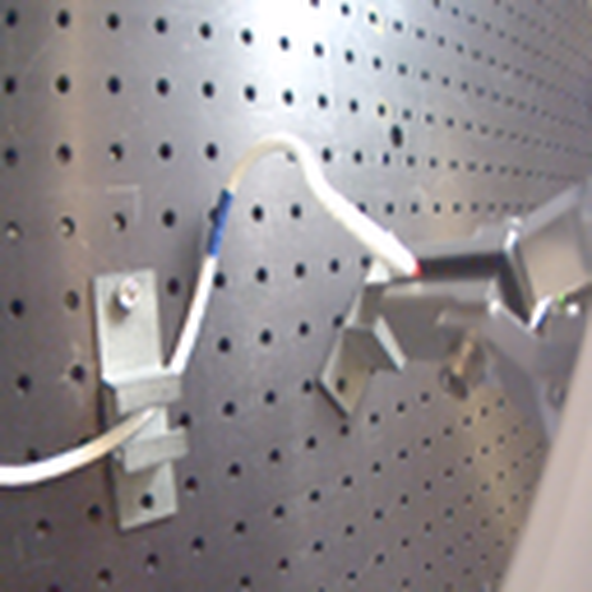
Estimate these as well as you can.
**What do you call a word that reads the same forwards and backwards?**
A palindrome

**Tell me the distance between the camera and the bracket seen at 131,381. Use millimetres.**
Approx. 192 millimeters.

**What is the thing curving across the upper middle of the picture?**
A white cable

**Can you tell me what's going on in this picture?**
A white cable runs through a metal clip on a perforated metal board, curving up and over to a gripper-like device on the right.

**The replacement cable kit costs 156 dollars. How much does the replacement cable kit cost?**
156 dollars

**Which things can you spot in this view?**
A perforated metal board, a white cable with a blue band, metal brackets, screws and part of a gripper-like device.

